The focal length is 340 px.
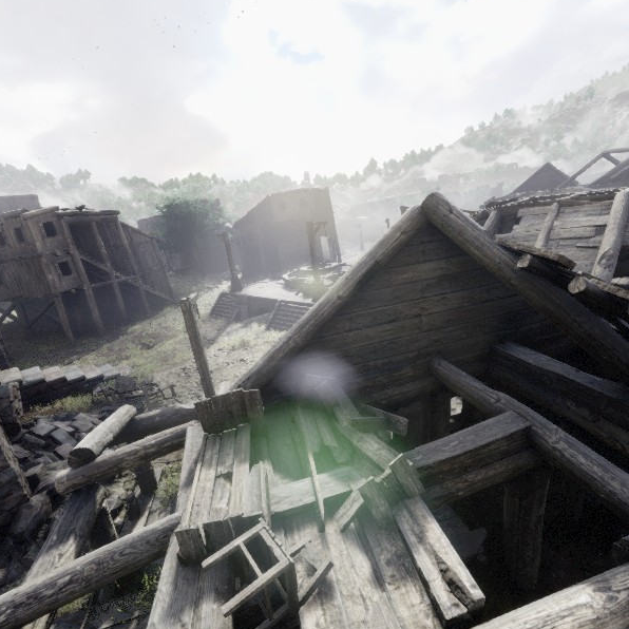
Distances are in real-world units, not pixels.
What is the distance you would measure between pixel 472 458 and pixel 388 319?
2.93m

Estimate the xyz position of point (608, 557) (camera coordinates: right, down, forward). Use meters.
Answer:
(5.37, 4.45, 6.02)

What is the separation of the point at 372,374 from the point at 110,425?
209 inches

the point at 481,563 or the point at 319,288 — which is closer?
the point at 481,563

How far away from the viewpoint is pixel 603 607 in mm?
2522

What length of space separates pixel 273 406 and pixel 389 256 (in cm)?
350

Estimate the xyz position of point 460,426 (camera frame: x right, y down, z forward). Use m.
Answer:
(3.53, 2.72, 8.06)

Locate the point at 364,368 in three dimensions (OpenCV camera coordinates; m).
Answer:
(1.01, 1.11, 6.77)

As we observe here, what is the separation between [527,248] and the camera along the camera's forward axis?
16.9ft

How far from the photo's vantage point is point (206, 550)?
349 centimetres

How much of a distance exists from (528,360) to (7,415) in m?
15.4

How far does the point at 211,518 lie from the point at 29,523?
24.3 feet

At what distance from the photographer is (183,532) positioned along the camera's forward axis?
332 cm

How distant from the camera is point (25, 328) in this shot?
26490 millimetres

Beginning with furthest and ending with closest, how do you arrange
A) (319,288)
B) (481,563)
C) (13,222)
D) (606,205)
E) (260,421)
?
(13,222)
(319,288)
(606,205)
(481,563)
(260,421)

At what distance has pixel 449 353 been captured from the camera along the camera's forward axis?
713 cm

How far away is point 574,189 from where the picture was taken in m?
33.0

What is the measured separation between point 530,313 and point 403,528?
5884 millimetres

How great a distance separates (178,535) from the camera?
332 cm

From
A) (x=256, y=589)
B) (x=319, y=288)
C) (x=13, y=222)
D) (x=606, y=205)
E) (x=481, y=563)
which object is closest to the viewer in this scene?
(x=256, y=589)

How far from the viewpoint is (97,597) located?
6.52 metres

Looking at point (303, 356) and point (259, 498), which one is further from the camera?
point (303, 356)

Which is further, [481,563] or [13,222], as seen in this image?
[13,222]
